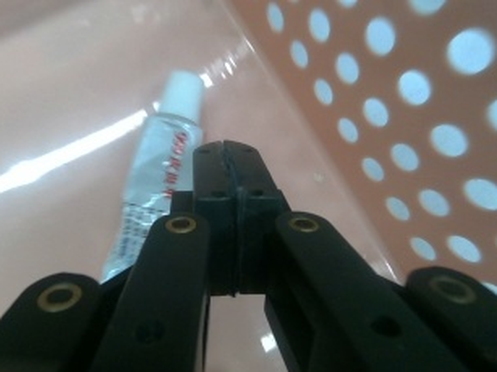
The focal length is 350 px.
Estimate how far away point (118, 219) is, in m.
0.13
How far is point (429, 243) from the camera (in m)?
0.11
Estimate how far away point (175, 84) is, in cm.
13.3
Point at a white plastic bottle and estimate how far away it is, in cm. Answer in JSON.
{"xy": [159, 177], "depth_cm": 11.7}
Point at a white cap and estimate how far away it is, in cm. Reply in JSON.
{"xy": [183, 93], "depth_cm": 13.1}
